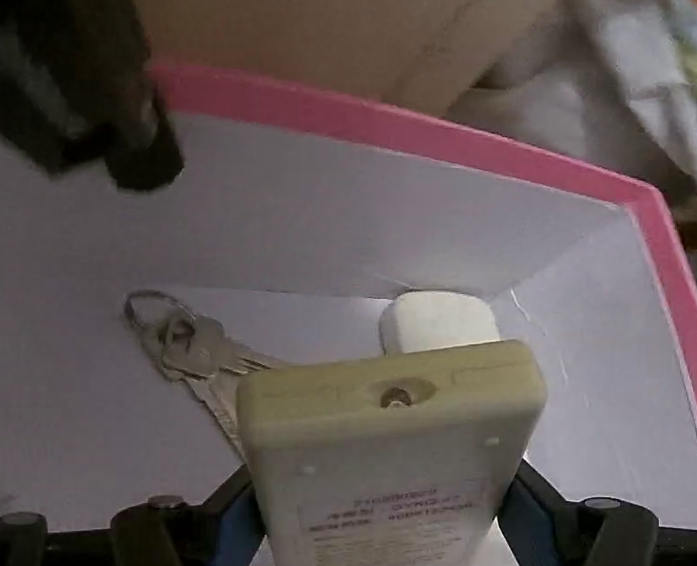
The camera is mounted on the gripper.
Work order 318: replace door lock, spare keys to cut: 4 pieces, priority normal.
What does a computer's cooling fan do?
It moves air over hot parts so that they don't overheat.
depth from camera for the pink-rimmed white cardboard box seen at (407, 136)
18.0 centimetres
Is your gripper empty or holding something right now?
Holding something
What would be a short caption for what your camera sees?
Gripper holding a pale plastic device
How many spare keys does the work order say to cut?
The work order says to cut 4 spare keys.
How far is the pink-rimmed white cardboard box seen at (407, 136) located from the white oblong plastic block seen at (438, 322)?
11.4 centimetres
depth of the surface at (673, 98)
24.8 centimetres
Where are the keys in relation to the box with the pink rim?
The keys are lying inside the box with the pink rim.
